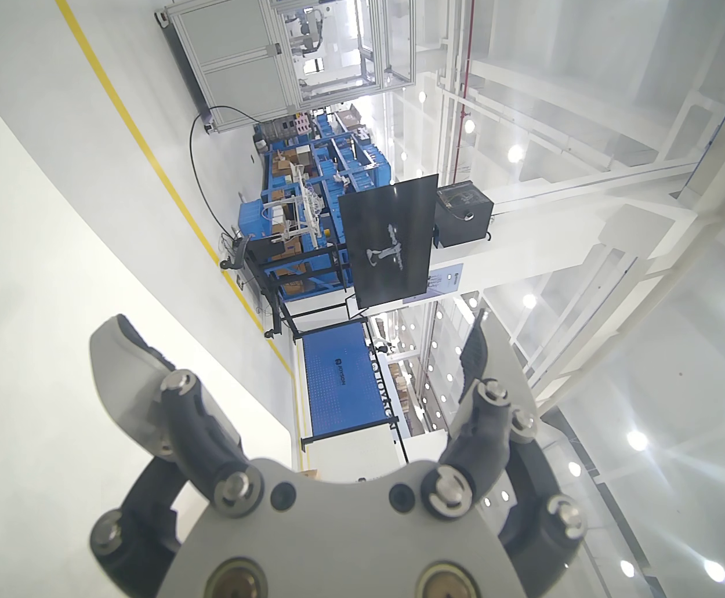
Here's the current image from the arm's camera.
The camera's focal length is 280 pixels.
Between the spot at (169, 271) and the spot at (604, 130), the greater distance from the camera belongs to the spot at (604, 130).
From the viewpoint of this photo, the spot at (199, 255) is 1.80 metres away.
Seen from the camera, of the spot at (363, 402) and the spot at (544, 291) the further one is the spot at (544, 291).
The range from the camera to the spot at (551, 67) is 3.95 metres.
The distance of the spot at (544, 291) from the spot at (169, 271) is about 5.81 metres.
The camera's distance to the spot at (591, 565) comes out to 4.56 metres.
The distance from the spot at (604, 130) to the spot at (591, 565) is 7.20 metres.
